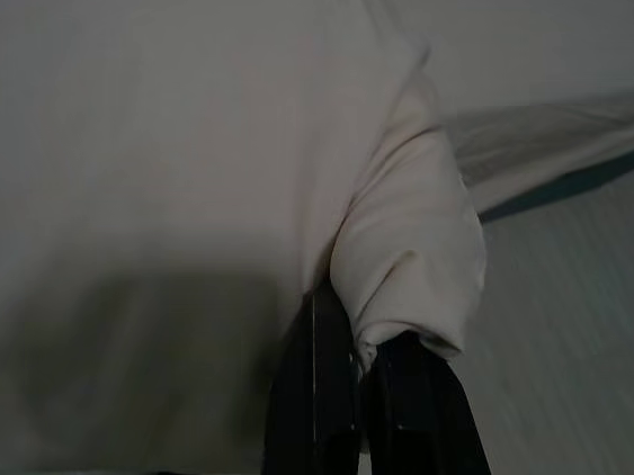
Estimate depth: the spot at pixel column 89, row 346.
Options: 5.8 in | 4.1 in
4.1 in
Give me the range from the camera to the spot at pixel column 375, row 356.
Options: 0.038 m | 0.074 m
0.074 m
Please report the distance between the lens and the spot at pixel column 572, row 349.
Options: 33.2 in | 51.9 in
33.2 in
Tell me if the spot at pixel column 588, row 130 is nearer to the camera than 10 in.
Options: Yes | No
No
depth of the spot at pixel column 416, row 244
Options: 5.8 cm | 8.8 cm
8.8 cm
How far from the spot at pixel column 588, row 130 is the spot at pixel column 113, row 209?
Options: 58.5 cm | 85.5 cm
58.5 cm
